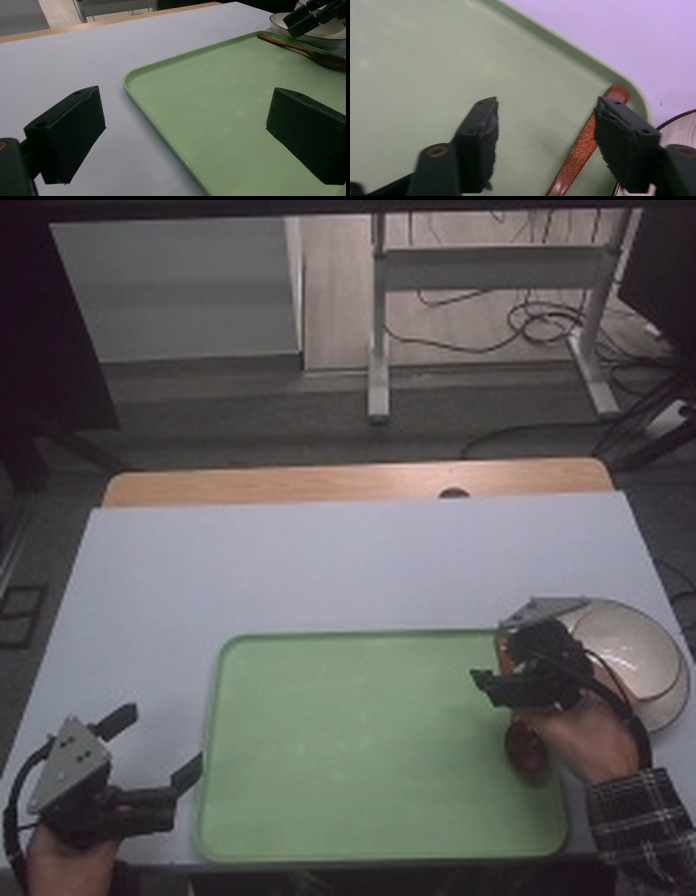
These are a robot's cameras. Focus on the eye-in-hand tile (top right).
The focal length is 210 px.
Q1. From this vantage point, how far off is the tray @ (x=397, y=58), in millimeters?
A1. It's about 173 mm away.

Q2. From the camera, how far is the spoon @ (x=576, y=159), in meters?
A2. The camera is 0.134 m from the spoon @ (x=576, y=159).

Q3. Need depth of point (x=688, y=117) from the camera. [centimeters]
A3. That's 12.3 cm.

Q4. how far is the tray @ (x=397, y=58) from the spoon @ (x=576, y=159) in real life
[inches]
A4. 6.2 in or so.

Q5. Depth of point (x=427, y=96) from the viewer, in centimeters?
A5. 15.9 cm from the camera.

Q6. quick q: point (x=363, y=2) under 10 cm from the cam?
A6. Nope

